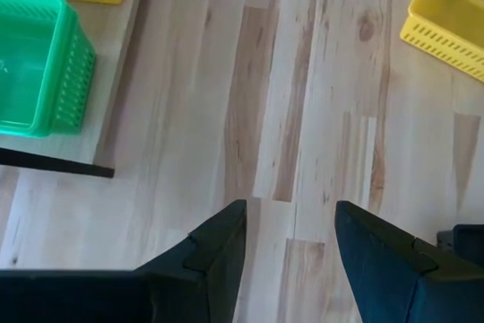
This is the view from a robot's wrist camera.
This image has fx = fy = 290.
1. Suppose the robot wants the green basket @ [38, 52] to leave its view as fast as possible. Should it rotate the camera left or right?
right
2. Should a planner that only sees the right half of the picture be able to grasp the yellow basket @ [458, 23]?
yes
